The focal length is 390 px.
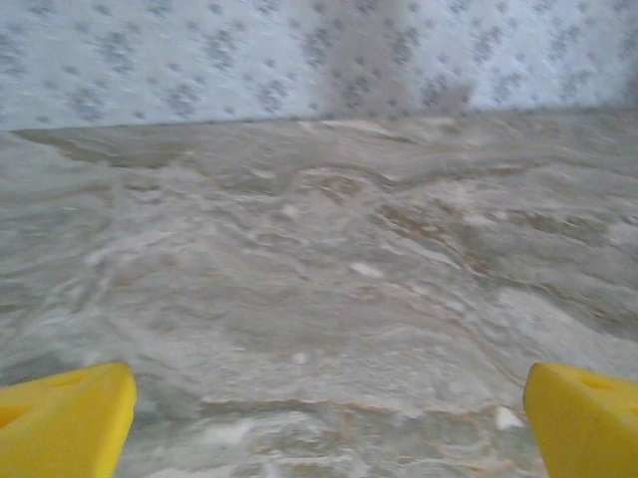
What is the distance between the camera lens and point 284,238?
1.381 feet

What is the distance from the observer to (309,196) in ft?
1.513

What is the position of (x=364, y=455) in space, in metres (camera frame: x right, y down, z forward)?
(0.031, 0.166, 0.299)

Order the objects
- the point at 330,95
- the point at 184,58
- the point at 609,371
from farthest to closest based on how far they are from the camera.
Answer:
the point at 330,95 > the point at 184,58 > the point at 609,371

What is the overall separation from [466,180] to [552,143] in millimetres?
172

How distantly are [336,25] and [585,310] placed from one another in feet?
1.377

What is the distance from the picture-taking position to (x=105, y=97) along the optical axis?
48.4 centimetres

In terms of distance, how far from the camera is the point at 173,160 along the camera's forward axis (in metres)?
0.483

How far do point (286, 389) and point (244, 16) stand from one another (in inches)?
15.77

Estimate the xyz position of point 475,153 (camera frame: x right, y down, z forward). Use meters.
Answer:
(0.206, -0.117, 0.532)

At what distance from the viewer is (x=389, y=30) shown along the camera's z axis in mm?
483

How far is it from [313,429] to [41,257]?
1.031ft

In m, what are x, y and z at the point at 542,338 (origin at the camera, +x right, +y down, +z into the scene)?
(0.208, 0.094, 0.369)

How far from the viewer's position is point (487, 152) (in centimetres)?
53.5

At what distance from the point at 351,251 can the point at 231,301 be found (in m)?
0.133

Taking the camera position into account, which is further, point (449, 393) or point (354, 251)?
point (354, 251)

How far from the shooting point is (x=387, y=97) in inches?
21.97

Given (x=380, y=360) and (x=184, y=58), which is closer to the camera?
(x=380, y=360)

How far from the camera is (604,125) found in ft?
1.953

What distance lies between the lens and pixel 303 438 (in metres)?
0.303

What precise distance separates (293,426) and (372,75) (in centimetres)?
43.9

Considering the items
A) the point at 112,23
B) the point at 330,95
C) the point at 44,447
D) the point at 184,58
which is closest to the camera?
the point at 44,447

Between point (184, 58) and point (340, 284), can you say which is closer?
point (340, 284)
